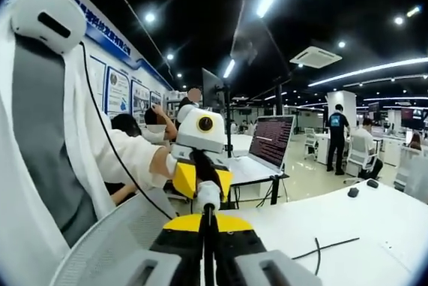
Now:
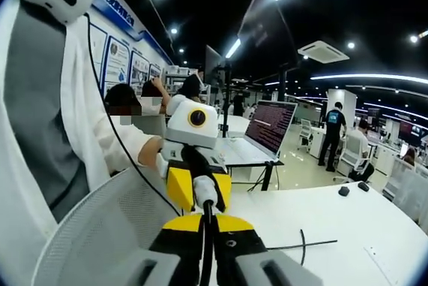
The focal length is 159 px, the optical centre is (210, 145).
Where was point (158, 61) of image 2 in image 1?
[158, 88]
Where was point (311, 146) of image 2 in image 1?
[317, 153]
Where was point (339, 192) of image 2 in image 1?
[349, 194]
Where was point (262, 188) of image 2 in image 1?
[271, 202]
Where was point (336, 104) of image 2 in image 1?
[337, 107]
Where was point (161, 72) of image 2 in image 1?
[162, 98]
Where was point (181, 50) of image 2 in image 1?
[179, 75]
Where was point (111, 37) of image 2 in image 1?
[110, 68]
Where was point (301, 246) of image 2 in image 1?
[315, 253]
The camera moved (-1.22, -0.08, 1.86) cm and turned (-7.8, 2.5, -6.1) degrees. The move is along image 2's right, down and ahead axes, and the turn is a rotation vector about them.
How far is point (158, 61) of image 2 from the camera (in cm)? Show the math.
Match in image 1: (158, 88)
Lens distortion: too large to triangulate
Depth by eye ≈ 371.1 cm
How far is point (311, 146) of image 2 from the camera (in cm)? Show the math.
Match in image 1: (317, 153)
Lens distortion: too large to triangulate
Depth by eye ≈ 401.4 cm
